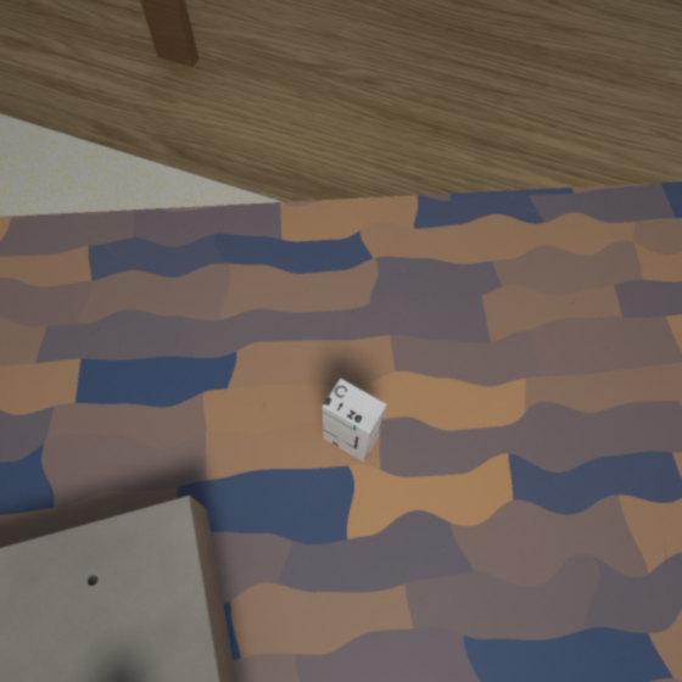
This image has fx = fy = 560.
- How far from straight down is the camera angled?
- 26 deg
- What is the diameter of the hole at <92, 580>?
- 0.5 cm
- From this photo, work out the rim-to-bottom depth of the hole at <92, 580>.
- 0.6 cm
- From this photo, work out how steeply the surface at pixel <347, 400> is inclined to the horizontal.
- 0 deg
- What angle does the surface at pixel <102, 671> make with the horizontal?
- 0 deg
